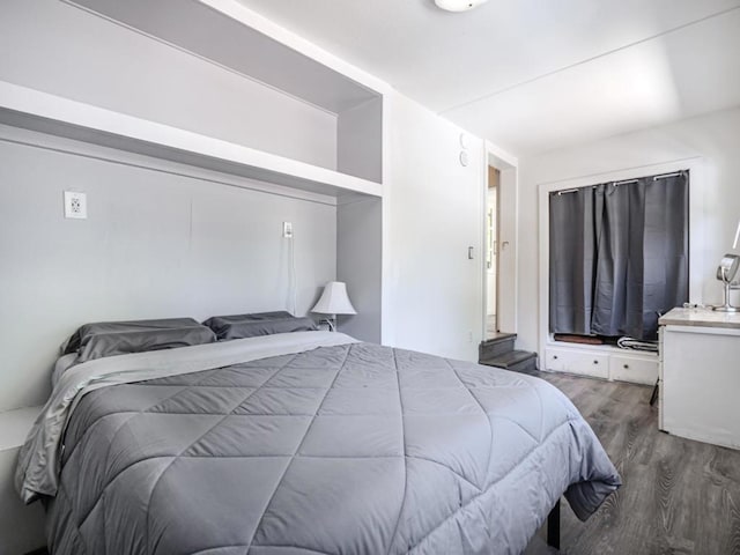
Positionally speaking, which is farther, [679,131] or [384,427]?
[679,131]

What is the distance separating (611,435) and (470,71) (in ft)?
9.09

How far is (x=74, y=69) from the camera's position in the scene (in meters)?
1.86

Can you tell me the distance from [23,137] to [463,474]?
2.29m

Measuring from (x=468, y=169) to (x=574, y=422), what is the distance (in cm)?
292

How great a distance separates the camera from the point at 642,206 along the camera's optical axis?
3.68 m

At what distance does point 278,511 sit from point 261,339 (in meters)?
1.38

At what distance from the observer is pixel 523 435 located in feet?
3.77

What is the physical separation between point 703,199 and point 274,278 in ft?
12.7

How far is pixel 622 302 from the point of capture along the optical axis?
386 centimetres

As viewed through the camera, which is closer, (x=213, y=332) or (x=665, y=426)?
(x=213, y=332)

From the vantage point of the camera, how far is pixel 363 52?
2.47 meters

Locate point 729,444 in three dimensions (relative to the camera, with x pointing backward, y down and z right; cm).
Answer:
(-239, 109, 233)

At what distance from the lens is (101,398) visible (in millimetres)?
1228

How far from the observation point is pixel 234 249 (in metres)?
2.46

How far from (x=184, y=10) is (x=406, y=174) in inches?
71.4

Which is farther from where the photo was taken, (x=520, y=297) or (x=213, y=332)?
(x=520, y=297)

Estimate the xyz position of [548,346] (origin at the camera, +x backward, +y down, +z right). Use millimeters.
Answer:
(-4324, 807, 2095)

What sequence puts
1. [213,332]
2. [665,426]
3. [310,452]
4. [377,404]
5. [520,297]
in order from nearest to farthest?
1. [310,452]
2. [377,404]
3. [213,332]
4. [665,426]
5. [520,297]

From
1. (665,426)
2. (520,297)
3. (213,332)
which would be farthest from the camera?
(520,297)

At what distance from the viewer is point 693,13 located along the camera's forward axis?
2.09 m

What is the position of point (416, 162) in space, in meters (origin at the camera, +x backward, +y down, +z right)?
(-3.21, -1.00, 0.41)

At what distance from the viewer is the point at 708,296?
335 centimetres
